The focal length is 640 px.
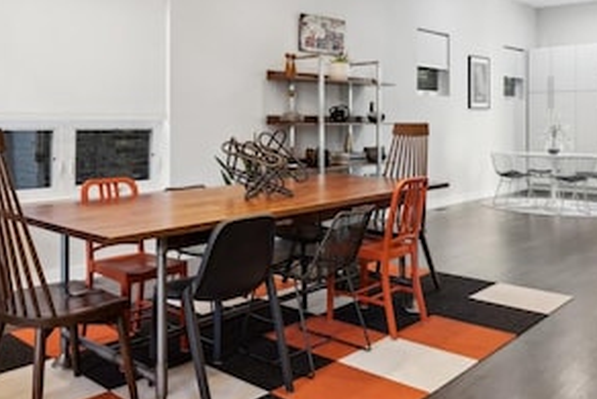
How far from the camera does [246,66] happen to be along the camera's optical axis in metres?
5.64

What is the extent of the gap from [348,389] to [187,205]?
110 centimetres

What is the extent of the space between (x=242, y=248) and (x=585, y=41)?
32.2 ft

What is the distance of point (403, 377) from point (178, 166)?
8.91ft

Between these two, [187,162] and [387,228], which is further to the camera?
[187,162]

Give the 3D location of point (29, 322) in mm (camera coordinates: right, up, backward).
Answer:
(-945, -427, -2196)

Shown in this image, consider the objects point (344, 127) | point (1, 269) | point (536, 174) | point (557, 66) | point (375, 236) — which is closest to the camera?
point (1, 269)

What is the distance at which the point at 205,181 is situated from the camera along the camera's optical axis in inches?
211

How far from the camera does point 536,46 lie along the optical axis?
11060 millimetres

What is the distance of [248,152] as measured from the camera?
341cm

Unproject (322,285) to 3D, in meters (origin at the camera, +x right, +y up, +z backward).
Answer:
(0.13, -0.52, -4.03)

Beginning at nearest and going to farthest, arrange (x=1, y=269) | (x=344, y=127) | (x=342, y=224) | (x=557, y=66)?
1. (x=1, y=269)
2. (x=342, y=224)
3. (x=344, y=127)
4. (x=557, y=66)

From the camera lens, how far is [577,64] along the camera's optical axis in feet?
33.6

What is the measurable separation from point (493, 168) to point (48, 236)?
23.7 feet

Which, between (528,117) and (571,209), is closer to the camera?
(571,209)

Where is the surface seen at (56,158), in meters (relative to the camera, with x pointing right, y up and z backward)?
(-1.73, 0.29, -4.38)

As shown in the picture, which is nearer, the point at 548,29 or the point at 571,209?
the point at 571,209

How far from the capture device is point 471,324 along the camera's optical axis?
3.87 m

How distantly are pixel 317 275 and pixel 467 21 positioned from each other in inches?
275

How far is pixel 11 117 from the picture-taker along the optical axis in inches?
160

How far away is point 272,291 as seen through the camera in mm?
2838

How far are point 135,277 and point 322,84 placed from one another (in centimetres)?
357

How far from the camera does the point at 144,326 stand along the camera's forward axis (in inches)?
141
